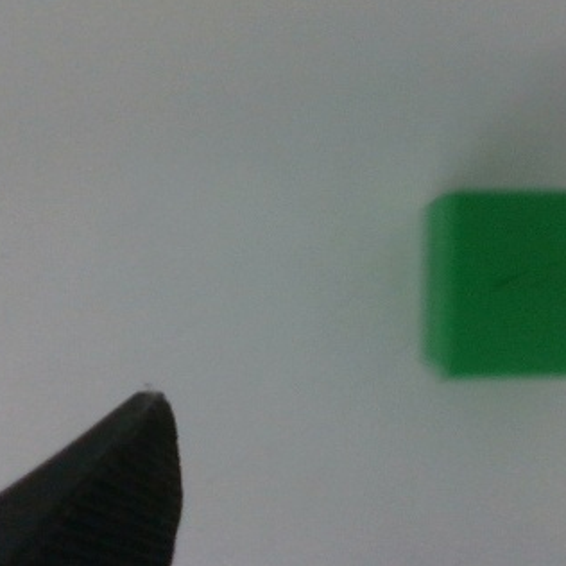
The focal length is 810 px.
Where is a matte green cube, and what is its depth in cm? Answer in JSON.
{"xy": [523, 246], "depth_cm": 21.5}
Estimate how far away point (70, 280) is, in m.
0.26
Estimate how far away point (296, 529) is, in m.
0.26
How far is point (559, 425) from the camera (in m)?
0.27
